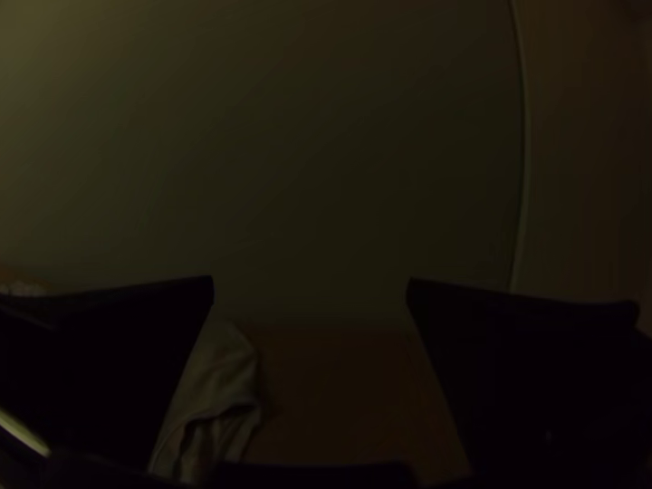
[request] which one closer to camera, the spot at <277, 111> or the spot at <528, 279>? Format: JSON
[reply] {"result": "spot at <277, 111>"}
[request] Of the spot at <326, 196> and the spot at <362, 419>, which is a longer way from the camera? Format: JSON
[reply] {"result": "spot at <326, 196>"}
[request] How far are the spot at <244, 14> and the spot at <277, 111> from each other? Give it in centimetres. Round it. Format: JSON
[reply] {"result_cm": 24}
[request] The spot at <520, 60> is how far from the camera? Give it in centimetres. Round it. Format: JSON
[reply] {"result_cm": 59}
[request] Which of these is closer to the viewer: the spot at <244, 14> or the spot at <484, 253>? Format: JSON
[reply] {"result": "spot at <244, 14>"}
[request] From the spot at <528, 279>, how far is the spot at <362, 419>? Give it in centimetres. Round it. Format: JSON
[reply] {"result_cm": 56}
[request] Compute the norm of the vector from the spot at <520, 60> to the spot at <484, 253>. Give it in centimetres. Round it. Format: JSON
[reply] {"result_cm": 52}
